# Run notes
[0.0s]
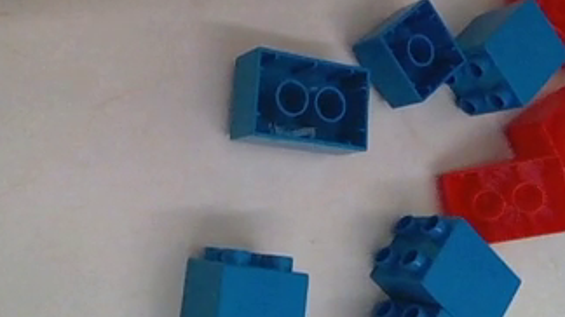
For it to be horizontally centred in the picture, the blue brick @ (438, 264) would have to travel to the left.
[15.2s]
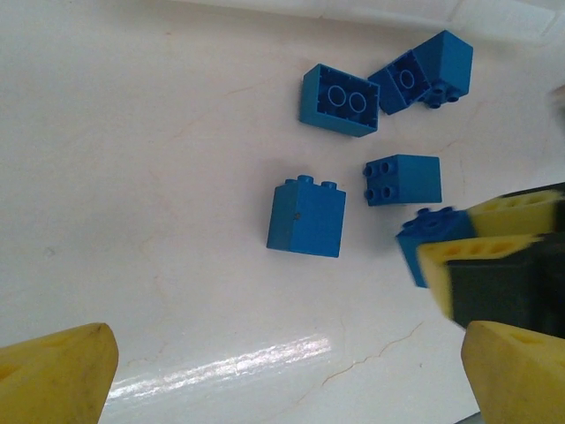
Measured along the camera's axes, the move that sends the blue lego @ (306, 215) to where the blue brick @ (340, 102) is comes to 0.02 metres right, 0.07 metres up and 0.03 metres forward.
